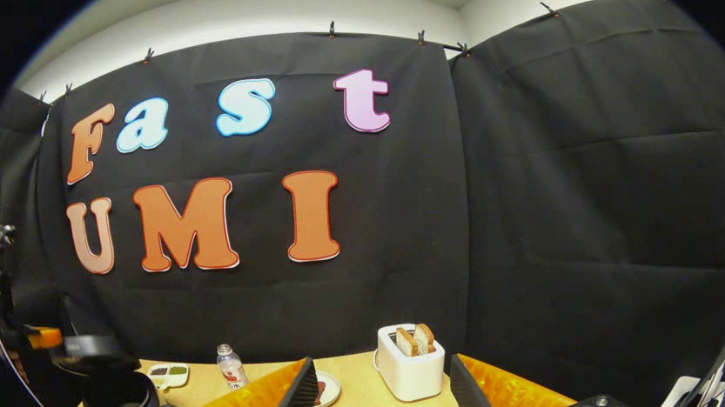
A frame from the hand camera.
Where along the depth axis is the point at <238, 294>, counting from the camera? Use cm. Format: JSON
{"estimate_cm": 76.2}
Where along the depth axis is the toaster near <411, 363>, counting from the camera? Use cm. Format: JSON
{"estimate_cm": 48.7}
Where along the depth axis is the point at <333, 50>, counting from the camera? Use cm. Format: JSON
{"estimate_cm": 87.6}
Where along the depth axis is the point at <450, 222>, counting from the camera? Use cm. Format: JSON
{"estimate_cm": 93.5}
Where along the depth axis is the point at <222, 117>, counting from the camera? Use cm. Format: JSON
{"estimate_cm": 77.5}
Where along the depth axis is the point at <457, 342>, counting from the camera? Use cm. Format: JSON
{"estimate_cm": 91.2}
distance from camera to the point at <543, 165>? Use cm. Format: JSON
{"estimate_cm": 68.1}
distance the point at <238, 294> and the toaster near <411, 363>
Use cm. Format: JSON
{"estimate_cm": 57.0}
